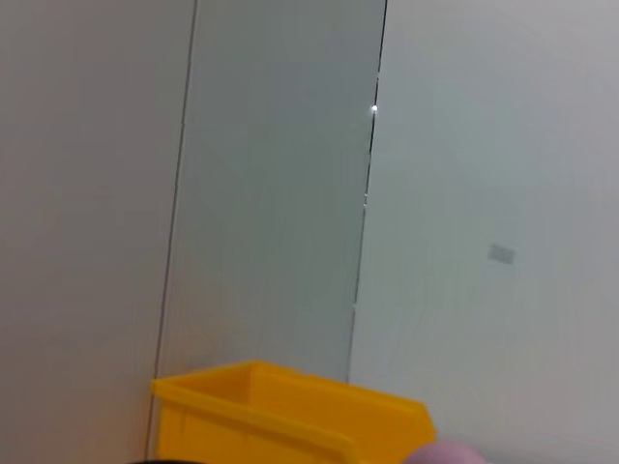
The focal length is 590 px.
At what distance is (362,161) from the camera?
2.800 feet

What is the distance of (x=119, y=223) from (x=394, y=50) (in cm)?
55.6

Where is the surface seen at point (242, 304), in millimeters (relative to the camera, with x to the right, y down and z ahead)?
(-64, 73, 618)

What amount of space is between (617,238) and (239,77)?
0.49 metres

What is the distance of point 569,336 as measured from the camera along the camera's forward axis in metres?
0.74

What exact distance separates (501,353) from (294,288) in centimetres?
29.2

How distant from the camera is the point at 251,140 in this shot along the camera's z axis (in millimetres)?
611

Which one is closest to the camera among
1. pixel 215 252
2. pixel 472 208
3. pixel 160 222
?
pixel 160 222

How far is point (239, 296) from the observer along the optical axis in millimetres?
612

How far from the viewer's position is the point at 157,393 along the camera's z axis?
18.76 inches

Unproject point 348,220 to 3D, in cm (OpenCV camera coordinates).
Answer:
(6.4, -1.9, 82.9)

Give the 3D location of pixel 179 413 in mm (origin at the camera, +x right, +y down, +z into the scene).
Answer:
(-98, 142, 469)

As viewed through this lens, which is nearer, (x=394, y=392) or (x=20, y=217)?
(x=20, y=217)

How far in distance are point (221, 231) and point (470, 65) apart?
0.46 meters

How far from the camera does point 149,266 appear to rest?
498 millimetres

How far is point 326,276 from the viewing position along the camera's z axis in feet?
2.56

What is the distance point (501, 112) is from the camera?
0.80 meters

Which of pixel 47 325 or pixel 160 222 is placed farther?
pixel 160 222

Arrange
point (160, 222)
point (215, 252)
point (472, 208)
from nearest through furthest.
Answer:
point (160, 222) < point (215, 252) < point (472, 208)

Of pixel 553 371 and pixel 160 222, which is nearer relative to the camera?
pixel 160 222

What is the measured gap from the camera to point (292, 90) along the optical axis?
0.67 meters

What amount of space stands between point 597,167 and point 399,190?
9.95 inches

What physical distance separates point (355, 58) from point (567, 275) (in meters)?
0.40
